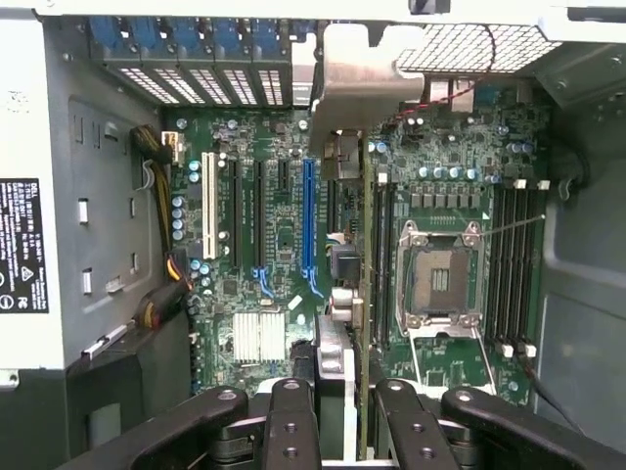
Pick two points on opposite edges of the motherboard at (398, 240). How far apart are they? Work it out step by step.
Real size ~ 31.8 cm
Edge pixels: (172, 232), (540, 246)
Apparent size = sqrt((540 - 172)**2 + (246 - 232)**2) = 368 px
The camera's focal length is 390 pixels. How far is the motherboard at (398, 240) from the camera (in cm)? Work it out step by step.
Distance from the camera = focal length * real size / apparent size = 390 * 31.8 / 368 = 33.7 cm
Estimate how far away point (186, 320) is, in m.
0.31
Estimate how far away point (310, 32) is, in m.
0.21
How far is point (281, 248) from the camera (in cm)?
33.0
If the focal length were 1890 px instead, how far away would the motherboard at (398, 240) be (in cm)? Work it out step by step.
Distance from the camera = focal length * real size / apparent size = 1890 * 31.8 / 368 = 163.3 cm
